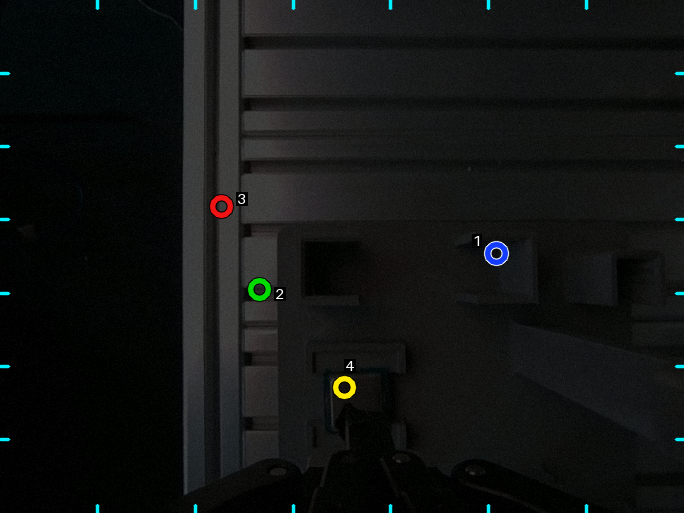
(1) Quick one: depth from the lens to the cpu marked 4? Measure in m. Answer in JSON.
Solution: {"result_m": 0.240}
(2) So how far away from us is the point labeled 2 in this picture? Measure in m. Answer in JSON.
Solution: {"result_m": 0.265}
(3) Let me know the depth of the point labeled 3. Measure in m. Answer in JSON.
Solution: {"result_m": 0.264}
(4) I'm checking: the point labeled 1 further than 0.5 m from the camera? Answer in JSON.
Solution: {"result": false}
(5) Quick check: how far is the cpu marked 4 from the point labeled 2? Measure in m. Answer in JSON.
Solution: {"result_m": 0.080}
